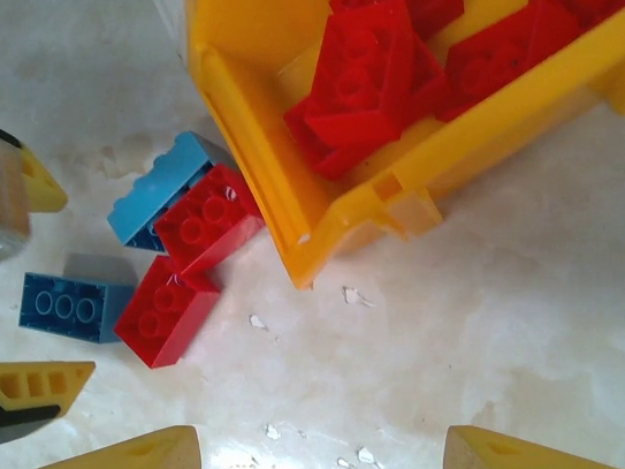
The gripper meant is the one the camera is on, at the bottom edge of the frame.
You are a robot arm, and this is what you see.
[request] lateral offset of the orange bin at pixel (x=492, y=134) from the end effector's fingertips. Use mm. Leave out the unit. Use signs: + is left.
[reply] -46
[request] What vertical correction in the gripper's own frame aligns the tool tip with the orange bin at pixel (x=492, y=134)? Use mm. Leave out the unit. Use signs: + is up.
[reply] 54
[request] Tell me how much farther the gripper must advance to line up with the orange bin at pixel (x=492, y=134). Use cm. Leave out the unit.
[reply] 5.6
